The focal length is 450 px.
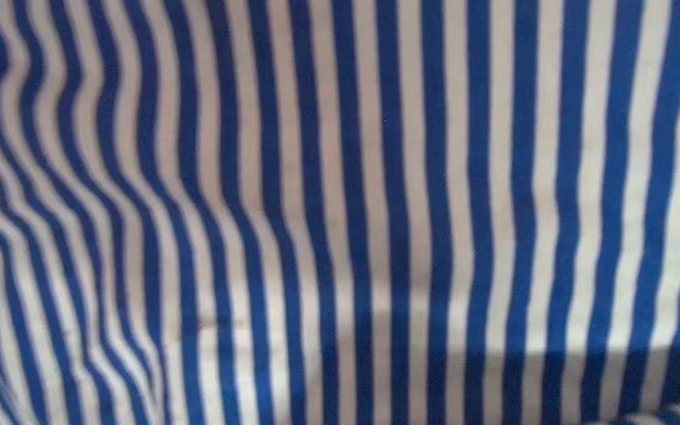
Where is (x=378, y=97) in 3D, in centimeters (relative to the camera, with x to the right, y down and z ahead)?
(0.9, -2.5, 10.5)

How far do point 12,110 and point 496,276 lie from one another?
131 mm

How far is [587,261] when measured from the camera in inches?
4.39

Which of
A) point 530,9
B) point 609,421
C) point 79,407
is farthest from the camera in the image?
point 79,407

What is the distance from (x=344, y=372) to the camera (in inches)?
5.01

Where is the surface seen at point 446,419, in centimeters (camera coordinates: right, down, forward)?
(2.8, 5.2, 12.5)

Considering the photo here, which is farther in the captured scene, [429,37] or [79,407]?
[79,407]

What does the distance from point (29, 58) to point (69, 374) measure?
0.088 m

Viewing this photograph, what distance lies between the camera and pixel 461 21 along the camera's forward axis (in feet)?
0.326

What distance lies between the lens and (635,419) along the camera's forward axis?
0.114 metres

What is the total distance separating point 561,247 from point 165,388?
0.116m

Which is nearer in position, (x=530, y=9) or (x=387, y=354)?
(x=530, y=9)

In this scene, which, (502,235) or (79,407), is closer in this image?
(502,235)

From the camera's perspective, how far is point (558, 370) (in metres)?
0.118

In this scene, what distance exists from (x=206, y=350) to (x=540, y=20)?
115 millimetres

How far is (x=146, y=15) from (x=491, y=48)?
0.080 m

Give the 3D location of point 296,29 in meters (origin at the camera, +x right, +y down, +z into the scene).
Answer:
(-0.010, -0.039, 0.103)

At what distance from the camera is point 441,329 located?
0.393 feet

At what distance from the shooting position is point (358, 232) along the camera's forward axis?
0.115 meters

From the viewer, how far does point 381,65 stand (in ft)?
0.339

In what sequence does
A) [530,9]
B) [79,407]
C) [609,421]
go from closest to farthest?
[530,9] → [609,421] → [79,407]

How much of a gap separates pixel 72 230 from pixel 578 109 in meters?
0.131

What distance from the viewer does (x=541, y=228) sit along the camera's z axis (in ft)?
0.363
